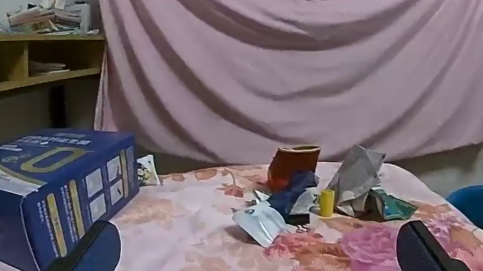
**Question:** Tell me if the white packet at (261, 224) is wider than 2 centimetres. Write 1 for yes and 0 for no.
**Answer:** 1

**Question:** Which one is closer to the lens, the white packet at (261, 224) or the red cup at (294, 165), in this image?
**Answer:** the white packet

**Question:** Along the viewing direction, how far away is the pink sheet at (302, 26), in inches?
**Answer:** 46.7 inches

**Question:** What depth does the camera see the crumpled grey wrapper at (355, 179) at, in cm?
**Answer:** 37.1 centimetres

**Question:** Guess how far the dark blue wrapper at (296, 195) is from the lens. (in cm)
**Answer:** 32.6 centimetres

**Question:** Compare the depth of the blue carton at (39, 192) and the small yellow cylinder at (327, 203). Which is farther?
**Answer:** the small yellow cylinder

